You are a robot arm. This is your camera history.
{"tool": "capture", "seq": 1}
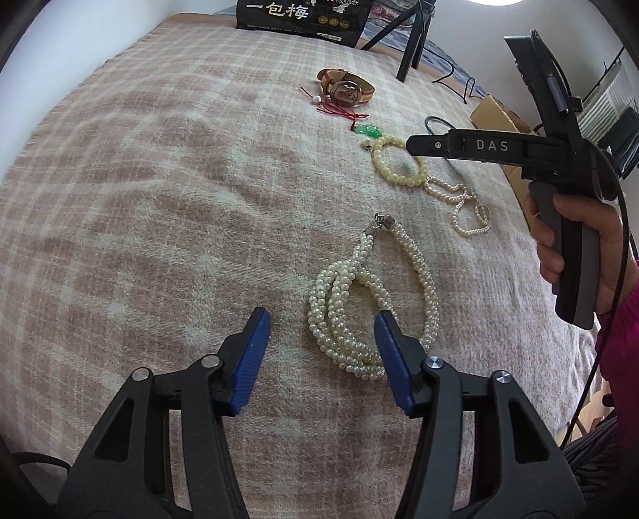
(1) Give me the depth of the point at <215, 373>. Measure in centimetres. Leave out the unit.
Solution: 6.9
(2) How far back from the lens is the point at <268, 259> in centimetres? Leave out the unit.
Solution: 13.1
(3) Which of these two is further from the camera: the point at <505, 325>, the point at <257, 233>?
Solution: point at <505, 325>
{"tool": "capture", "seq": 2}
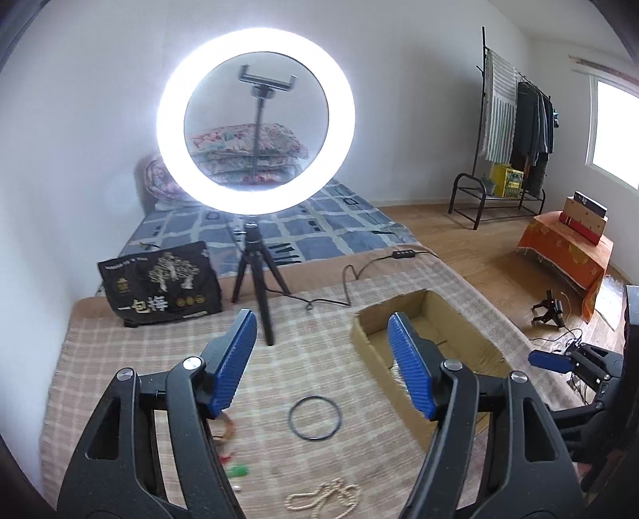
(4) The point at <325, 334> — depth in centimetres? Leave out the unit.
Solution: 41.2
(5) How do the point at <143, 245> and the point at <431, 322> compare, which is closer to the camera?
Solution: point at <431, 322>
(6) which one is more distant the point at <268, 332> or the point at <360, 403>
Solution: point at <268, 332>
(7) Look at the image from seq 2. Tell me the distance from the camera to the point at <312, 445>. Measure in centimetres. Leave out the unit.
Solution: 24.0
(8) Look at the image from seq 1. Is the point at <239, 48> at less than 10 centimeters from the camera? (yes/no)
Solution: No.
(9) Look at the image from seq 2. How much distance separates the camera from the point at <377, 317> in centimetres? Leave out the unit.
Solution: 39.8
